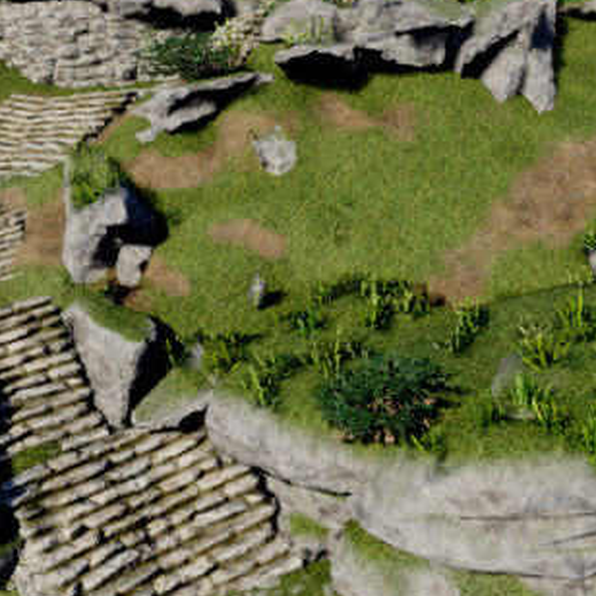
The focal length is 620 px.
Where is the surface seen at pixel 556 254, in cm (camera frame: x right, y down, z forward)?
(580, -90, 1379)

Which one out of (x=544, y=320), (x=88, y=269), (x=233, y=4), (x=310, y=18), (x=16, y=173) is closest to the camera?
(x=544, y=320)

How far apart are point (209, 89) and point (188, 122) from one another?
0.98m

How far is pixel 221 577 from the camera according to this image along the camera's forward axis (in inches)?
396

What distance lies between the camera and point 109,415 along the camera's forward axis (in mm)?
12341

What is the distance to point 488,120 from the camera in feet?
54.9

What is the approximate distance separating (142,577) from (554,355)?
7531mm

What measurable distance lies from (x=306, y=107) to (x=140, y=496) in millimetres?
10830

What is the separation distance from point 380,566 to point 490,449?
272 cm

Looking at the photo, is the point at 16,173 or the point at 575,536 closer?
the point at 575,536

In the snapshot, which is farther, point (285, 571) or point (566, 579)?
point (285, 571)

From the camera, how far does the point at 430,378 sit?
30.7ft

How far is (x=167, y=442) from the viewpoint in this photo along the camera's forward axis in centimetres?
1187

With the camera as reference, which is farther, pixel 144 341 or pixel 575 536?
pixel 144 341

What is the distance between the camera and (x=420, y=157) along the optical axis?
52.5 ft

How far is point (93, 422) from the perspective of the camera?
40.1 feet

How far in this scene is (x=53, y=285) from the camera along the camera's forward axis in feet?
46.7

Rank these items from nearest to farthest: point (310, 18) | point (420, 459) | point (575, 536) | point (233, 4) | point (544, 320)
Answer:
point (575, 536)
point (420, 459)
point (544, 320)
point (310, 18)
point (233, 4)

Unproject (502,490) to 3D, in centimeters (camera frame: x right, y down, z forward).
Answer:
(262, 249, 762)

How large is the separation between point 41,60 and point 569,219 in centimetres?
1744

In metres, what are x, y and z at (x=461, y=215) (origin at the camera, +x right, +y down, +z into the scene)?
(3.92, -1.87, 14.87)

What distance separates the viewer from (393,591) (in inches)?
348

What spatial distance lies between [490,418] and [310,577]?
4.24 metres
